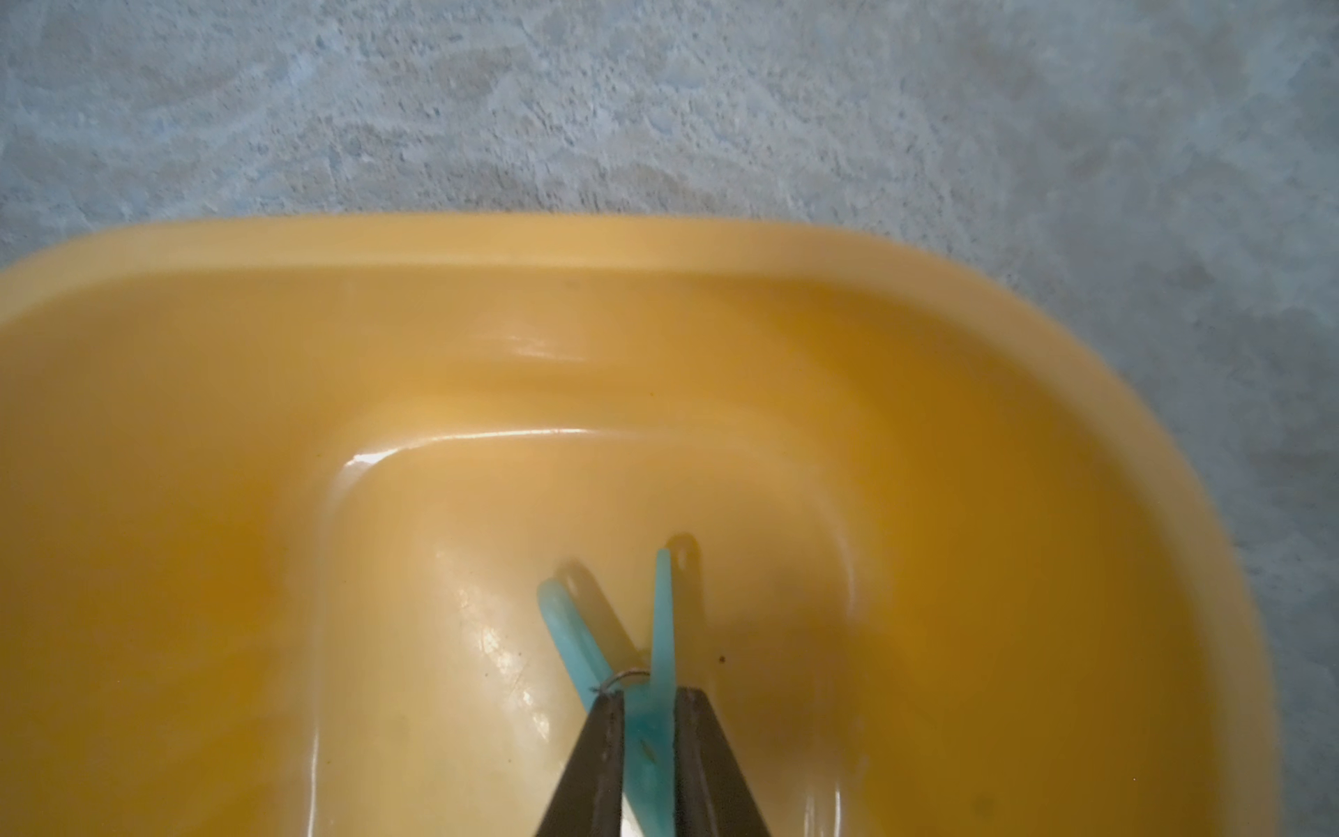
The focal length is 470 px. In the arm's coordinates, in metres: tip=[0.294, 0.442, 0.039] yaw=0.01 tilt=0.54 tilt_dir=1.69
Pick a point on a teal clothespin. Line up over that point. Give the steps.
Teal clothespin: pixel (662, 616)
Spot straight below the gripper: (655, 688)
Gap right in the picture: about 0.001 m
Gap up in the picture: about 0.015 m
Picture right, in the arm's axes = (cos(yaw), sin(yaw)) = (cos(0.01), sin(0.01)) = (1.000, 0.010)
Picture up, in the arm's axes = (-sin(yaw), cos(yaw)) = (-0.010, 1.000)
Move = gap right * picture right + gap up * picture up = 0.001 * (1.000, 0.010) + 0.015 * (-0.010, 1.000) = (0.001, 0.015) m
Goal = tip + move = (0.294, 0.442) + (0.001, 0.015) = (0.295, 0.457) m
Distance to move = sqrt(0.001^2 + 0.015^2) = 0.015 m
Lined up already (within 0.02 m)? 0.015 < 0.02, so yes
